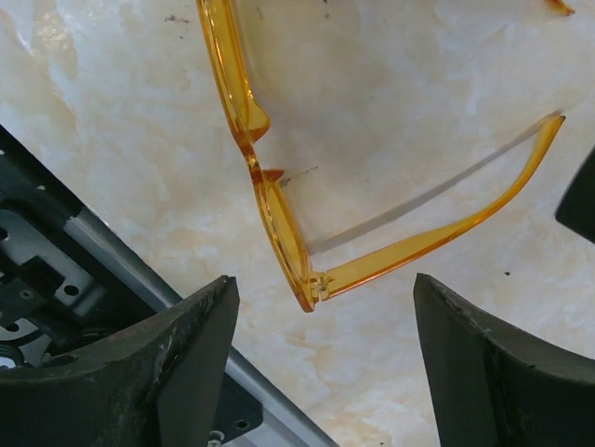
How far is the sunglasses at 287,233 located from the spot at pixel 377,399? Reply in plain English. Measured in 3D, the distance from the sunglasses at 287,233 to the spot at pixel 377,399 is 16.2 cm.
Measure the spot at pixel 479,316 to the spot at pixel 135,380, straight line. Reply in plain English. The Euclidean distance from the spot at pixel 479,316 to the spot at pixel 135,380 measures 7.9 cm.
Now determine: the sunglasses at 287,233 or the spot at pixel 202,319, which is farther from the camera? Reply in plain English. From the camera's viewpoint, the farther of the sunglasses at 287,233 and the spot at pixel 202,319 is the sunglasses at 287,233.
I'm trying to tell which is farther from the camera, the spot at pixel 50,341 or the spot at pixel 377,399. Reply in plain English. Comparing how far the spot at pixel 50,341 and the spot at pixel 377,399 are from the camera, the farther is the spot at pixel 377,399.
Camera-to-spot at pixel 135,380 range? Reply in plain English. The camera is separated from the spot at pixel 135,380 by 7.4 cm.
